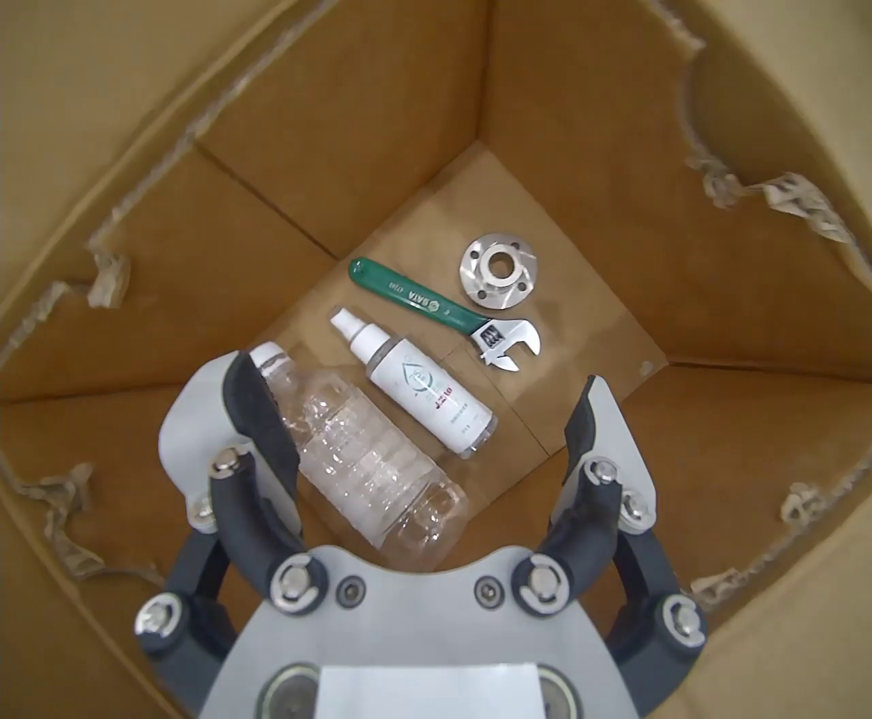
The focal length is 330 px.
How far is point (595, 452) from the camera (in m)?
0.09
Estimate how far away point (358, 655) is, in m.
0.05
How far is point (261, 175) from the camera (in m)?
0.15
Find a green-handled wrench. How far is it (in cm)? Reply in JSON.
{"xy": [436, 314], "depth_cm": 24.4}
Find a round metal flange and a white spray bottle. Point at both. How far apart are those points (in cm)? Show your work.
Round metal flange: pixel (498, 268), depth ≈ 24.6 cm
White spray bottle: pixel (447, 413), depth ≈ 22.1 cm
Gap across the image ≈ 11.3 cm
Depth gap = 24.6 - 22.1 = 2.5 cm
Distance = sqrt(gap across the image^2 + depth gap^2) = sqrt(11.3^2 + 2.5^2) = 11.6 cm
